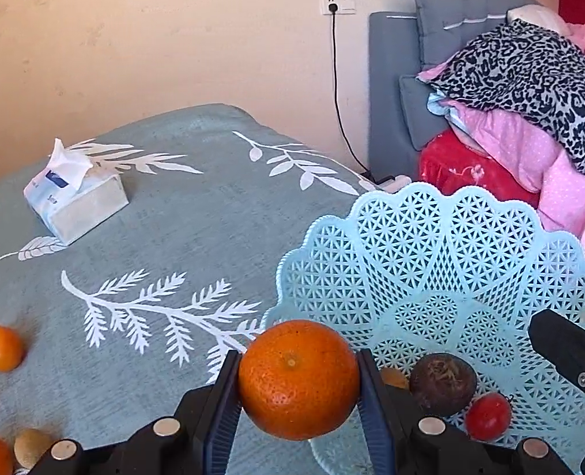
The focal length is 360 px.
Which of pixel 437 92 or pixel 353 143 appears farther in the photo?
pixel 353 143

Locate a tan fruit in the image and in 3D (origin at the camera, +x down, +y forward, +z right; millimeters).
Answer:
[33,448], at (124, 145, -161)

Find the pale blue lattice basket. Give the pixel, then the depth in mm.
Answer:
(447, 257), 246 mm

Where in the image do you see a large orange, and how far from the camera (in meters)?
[298, 379], 0.095 meters

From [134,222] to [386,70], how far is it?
1.384 m

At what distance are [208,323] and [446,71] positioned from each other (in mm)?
1440

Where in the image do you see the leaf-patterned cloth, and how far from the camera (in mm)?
[165, 234], 326 mm

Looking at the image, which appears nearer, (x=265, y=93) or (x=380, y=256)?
(x=380, y=256)

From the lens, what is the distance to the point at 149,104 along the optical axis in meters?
1.056

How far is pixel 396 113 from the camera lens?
4.731ft

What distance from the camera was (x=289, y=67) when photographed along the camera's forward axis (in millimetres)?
1268

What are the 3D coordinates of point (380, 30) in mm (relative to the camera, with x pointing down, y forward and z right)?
(-900, 1314, 371)

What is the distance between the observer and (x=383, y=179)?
1.602m

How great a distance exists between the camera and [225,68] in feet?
3.742

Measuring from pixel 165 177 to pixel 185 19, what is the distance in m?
0.875

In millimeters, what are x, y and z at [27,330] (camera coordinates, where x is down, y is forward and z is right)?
(75, 238, -232)

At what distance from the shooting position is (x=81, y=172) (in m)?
0.323

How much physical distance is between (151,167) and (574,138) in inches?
44.51

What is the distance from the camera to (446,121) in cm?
132.2

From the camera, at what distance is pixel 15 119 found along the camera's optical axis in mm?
806

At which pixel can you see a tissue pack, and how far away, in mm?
(75,203), 317 mm

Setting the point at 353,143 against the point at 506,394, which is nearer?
the point at 506,394
